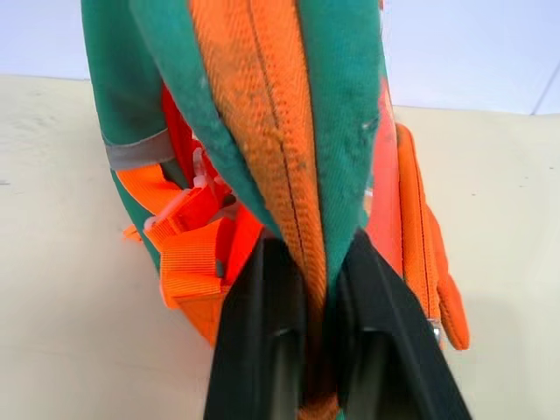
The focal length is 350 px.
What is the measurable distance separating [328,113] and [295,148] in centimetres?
1.0

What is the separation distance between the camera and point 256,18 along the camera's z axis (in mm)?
61

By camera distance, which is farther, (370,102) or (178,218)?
(178,218)

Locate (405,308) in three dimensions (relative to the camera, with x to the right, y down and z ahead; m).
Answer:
(0.023, 0.017, 0.060)

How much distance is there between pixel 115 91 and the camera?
0.136 metres

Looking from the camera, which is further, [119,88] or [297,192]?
[119,88]

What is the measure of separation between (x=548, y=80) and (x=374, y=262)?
45.0 centimetres

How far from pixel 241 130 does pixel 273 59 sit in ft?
0.046

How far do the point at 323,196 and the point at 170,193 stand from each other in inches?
4.50

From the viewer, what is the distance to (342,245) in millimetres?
65

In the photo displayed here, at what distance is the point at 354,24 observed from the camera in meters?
0.064

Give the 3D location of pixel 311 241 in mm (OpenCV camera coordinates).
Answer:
(7, 6, 63)

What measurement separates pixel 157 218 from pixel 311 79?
0.113m

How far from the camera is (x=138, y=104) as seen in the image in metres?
0.143

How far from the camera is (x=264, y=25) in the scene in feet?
0.201

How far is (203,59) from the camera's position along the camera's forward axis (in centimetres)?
6.2

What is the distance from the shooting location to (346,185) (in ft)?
0.211

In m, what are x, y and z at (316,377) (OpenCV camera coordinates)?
(0.008, 0.034, 0.069)

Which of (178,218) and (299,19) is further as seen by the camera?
(178,218)

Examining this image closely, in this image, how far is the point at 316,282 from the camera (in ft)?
0.212
